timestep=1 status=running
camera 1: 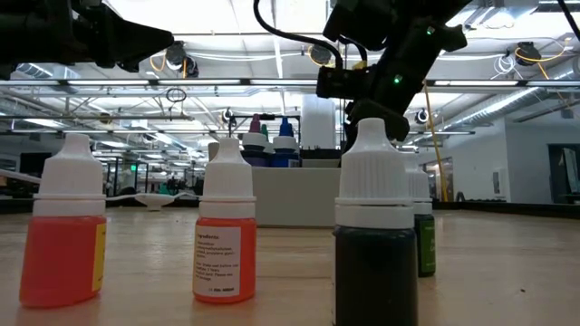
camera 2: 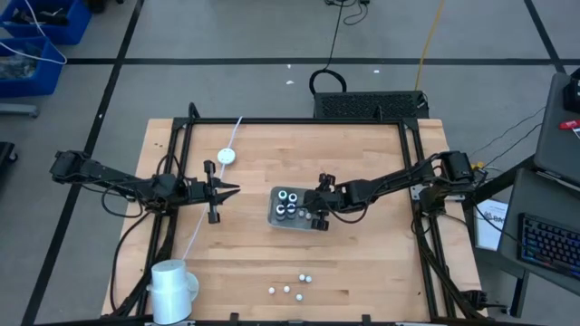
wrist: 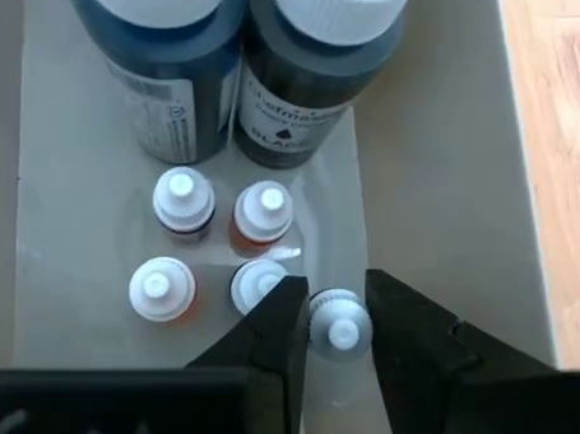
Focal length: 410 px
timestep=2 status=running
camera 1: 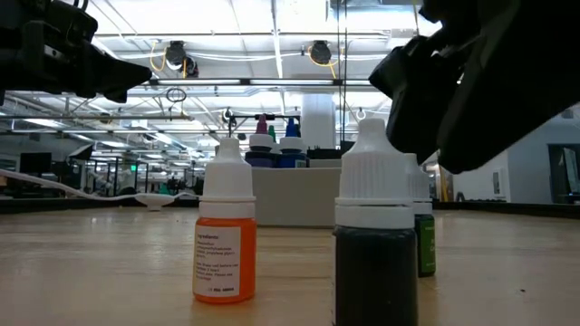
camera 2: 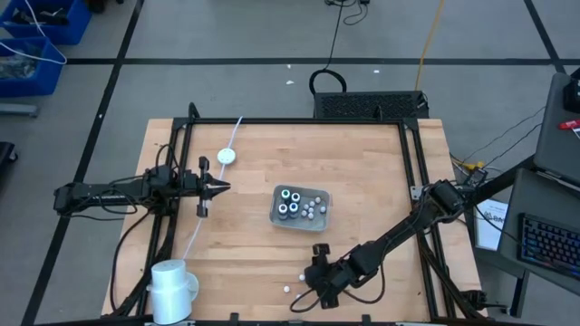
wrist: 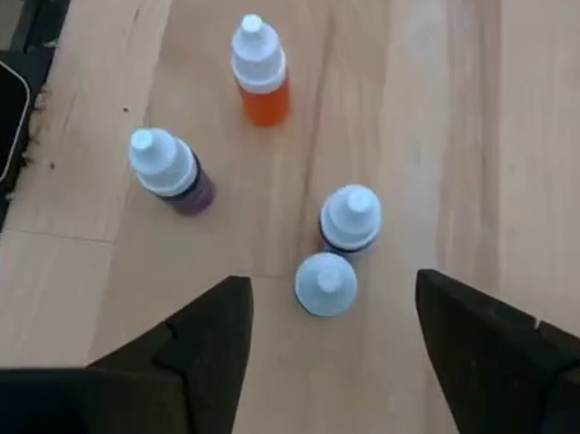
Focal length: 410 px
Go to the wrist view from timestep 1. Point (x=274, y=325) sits 0.073 m from the camera.
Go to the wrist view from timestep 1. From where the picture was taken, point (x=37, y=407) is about 0.035 m away.
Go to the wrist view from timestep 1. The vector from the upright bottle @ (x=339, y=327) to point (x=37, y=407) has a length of 0.061 m.
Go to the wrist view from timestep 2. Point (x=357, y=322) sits 0.144 m from the camera.
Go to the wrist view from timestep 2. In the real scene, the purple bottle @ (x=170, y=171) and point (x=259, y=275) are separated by 0.051 m, point to point.
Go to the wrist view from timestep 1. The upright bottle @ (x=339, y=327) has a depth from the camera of 0.087 m.
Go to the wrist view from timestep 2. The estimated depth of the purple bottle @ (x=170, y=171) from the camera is 0.120 m.
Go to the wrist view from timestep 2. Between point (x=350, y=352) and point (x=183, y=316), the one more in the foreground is point (x=183, y=316).
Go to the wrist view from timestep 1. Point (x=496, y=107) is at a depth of 0.097 m.
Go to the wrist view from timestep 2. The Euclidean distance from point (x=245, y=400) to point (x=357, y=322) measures 0.046 m.
